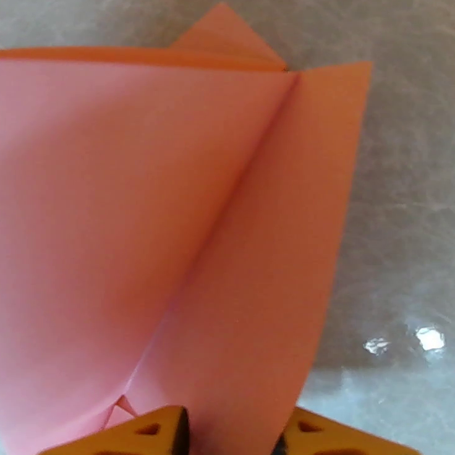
**Distance from the jaw tips to the paper at column 174, row 238 along the approach axis? Give it in centimetres. Number only.**
2.5

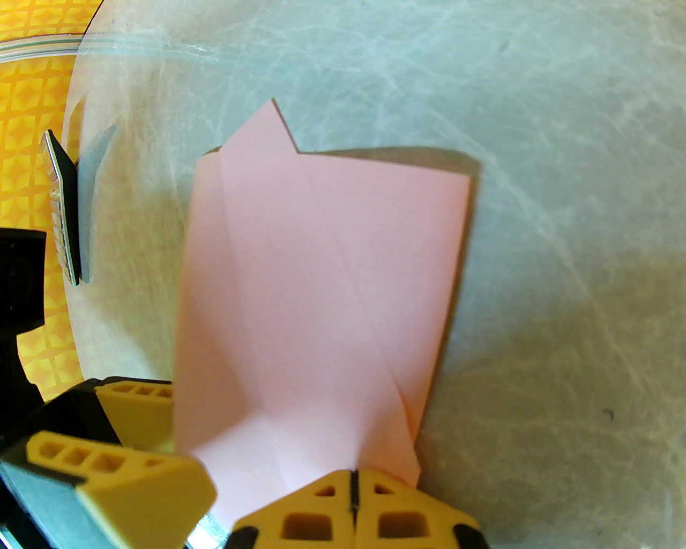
**Distance from the jaw tips to the paper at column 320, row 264 along the approach axis? Give it in centimetres. Number only.**
1.9

